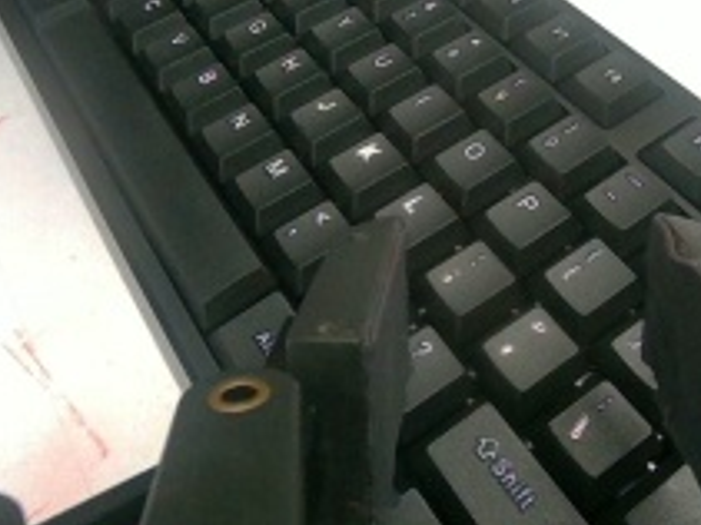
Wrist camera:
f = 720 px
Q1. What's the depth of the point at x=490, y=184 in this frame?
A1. around 152 mm

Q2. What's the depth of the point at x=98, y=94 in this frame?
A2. around 193 mm

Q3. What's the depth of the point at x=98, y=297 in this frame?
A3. around 180 mm

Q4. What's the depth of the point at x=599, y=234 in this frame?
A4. around 143 mm

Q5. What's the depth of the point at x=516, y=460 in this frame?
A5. around 120 mm

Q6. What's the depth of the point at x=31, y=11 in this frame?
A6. around 217 mm

